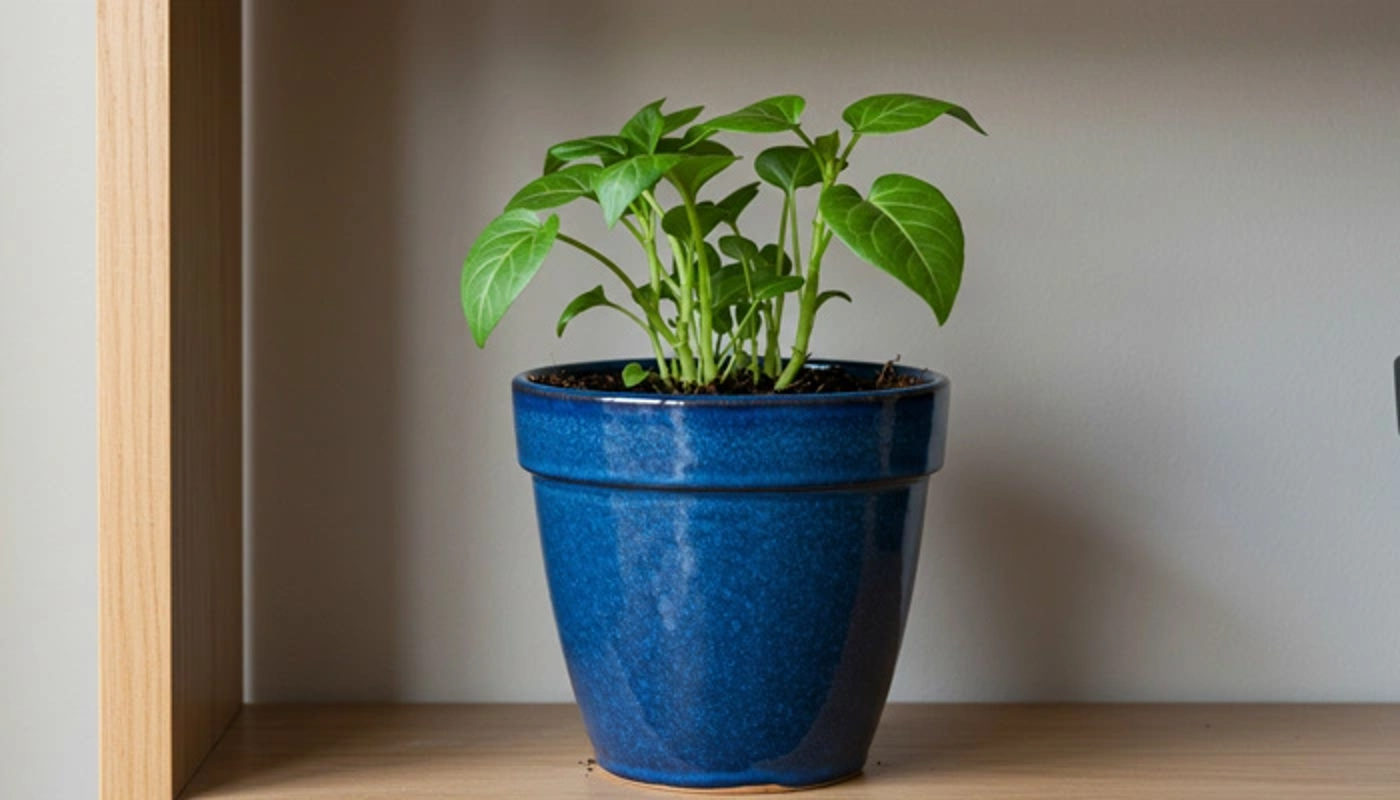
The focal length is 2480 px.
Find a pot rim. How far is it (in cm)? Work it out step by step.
Pixel: (723, 399)
Opposite edges: (511, 387), (943, 387)
Span in the image = 943 − 511 = 432 px
Actual span ≈ 15.6 cm
Depth = focal length × actual span ÷ span in the image = 2480 × 15.6 ÷ 432 = 89.6 cm
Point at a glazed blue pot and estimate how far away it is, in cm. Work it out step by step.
Pixel: (733, 571)
Opposite edges: (725, 399), (737, 787)
Span in the image = √((737 − 725)² + (787 − 399)²) = 388 px
Actual span ≈ 13.6 cm
Depth = focal length × actual span ÷ span in the image = 2480 × 13.6 ÷ 388 = 86.9 cm
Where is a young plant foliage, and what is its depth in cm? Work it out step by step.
Pixel: (715, 227)
Opposite edges: (463, 267), (951, 207)
Span in the image = √((951 − 463)² + (267 − 207)²) = 492 px
Actual span ≈ 17.5 cm
Depth = focal length × actual span ÷ span in the image = 2480 × 17.5 ÷ 492 = 88.2 cm
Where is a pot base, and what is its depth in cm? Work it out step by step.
Pixel: (727, 789)
Opposite edges: (595, 767), (859, 777)
Span in the image = √((859 − 595)² + (777 − 767)²) = 264 px
Actual span ≈ 9.5 cm
Depth = focal length × actual span ÷ span in the image = 2480 × 9.5 ÷ 264 = 89.2 cm
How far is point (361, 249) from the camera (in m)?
1.029
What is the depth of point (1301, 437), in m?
1.041
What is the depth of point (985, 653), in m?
1.046
